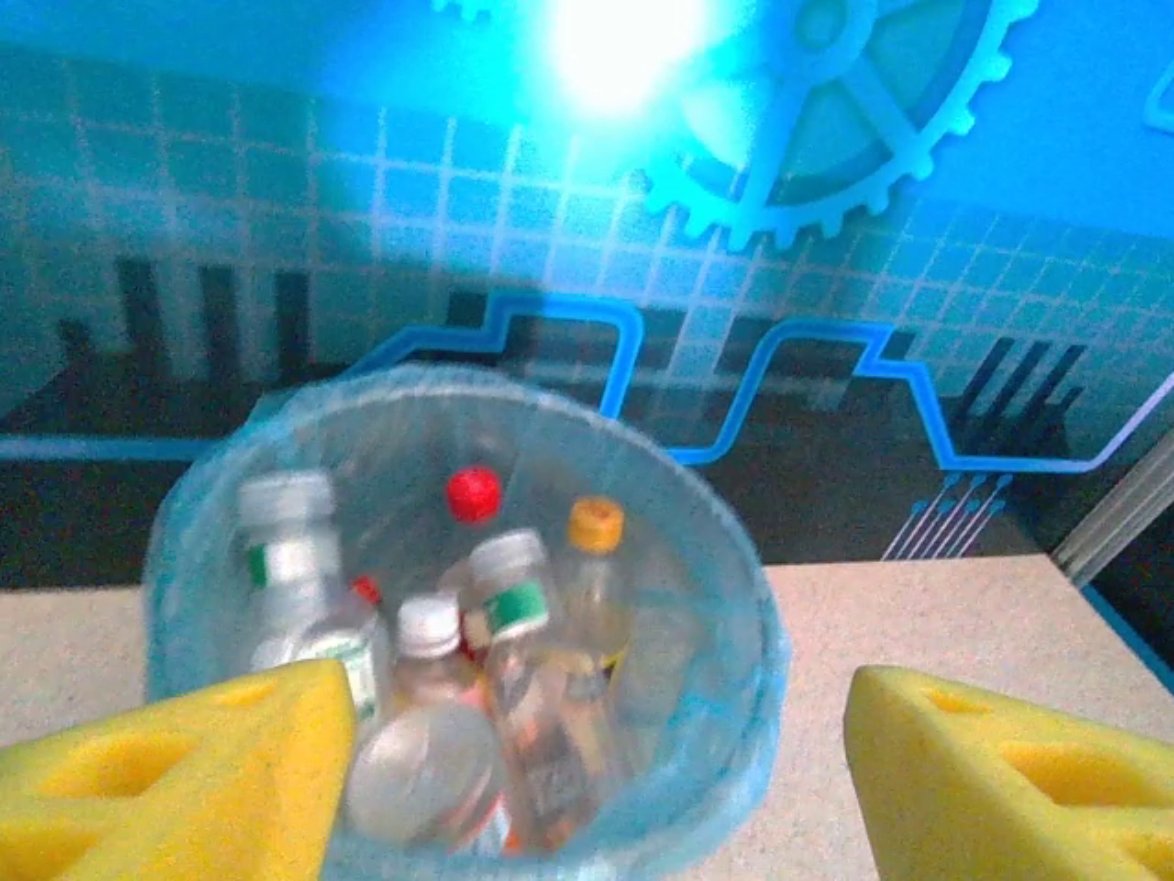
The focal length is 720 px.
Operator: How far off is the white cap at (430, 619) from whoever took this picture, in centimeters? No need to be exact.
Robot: 36 cm
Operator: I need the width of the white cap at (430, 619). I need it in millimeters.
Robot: 30 mm
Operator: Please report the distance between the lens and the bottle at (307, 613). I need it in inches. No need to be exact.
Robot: 12 in
